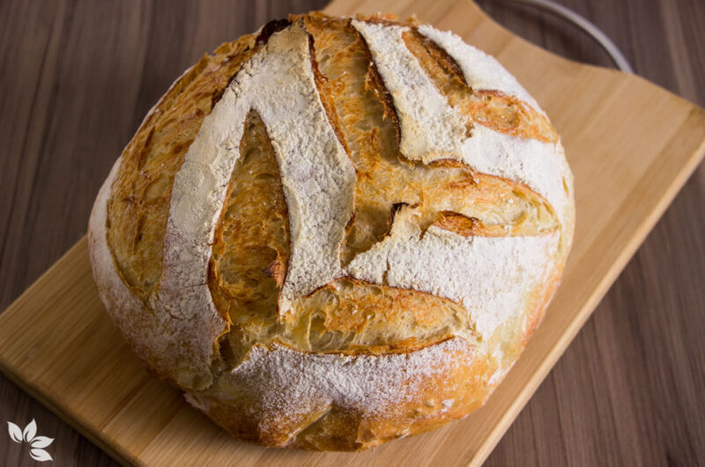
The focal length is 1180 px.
Tell which is farther away: the spot at (545,190) or the spot at (85,29).
A: the spot at (85,29) B: the spot at (545,190)
A: the spot at (85,29)
distance camera the round sourdough loaf near (336,232)
A: 15.7 cm B: 94.7 cm C: 28.5 cm D: 52.0 cm
D: 52.0 cm
what is distance between the spot at (101,33) and the round sourdough loaf near (336,232)
A: 7.8 cm B: 56.6 cm C: 15.1 cm D: 29.2 cm
D: 29.2 cm
quick check: the spot at (101,33) or the spot at (337,40) closer to cam?
A: the spot at (101,33) B: the spot at (337,40)
B: the spot at (337,40)
